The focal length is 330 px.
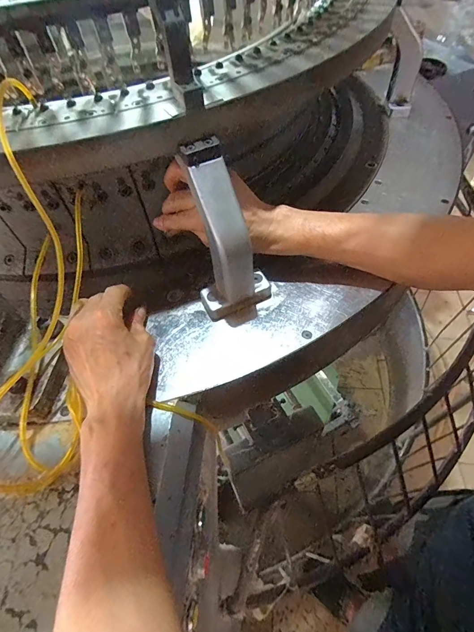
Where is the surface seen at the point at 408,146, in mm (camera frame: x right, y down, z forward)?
(296, -291, 574)

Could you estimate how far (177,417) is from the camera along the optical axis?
0.332 metres

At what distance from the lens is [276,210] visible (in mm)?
383

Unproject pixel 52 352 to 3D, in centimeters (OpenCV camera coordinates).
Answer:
(-19.6, 3.9, 35.4)

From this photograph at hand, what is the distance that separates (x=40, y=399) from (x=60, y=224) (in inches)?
7.91

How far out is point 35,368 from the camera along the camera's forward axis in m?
0.339

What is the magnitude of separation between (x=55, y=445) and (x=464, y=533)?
0.455 m

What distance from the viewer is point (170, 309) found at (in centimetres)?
41.0

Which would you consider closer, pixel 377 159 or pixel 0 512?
pixel 0 512

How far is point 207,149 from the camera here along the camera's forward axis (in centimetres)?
30.0

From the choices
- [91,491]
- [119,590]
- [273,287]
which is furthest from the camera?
[273,287]

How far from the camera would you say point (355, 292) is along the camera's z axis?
0.400 metres

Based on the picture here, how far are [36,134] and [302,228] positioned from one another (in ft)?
0.880

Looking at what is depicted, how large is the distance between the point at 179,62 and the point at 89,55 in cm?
9.7

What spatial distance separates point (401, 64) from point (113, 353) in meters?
0.686

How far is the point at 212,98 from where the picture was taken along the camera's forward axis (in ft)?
0.974

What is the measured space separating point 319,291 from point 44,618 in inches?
15.23

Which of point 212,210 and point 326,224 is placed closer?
point 212,210

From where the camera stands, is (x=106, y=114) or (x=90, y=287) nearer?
(x=106, y=114)

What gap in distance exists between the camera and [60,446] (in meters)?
0.318

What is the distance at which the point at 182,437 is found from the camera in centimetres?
32.6

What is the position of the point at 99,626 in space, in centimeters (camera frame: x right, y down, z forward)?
(-8.2, 18.5, 19.8)

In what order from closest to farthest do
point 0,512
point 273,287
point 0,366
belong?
point 0,512, point 0,366, point 273,287
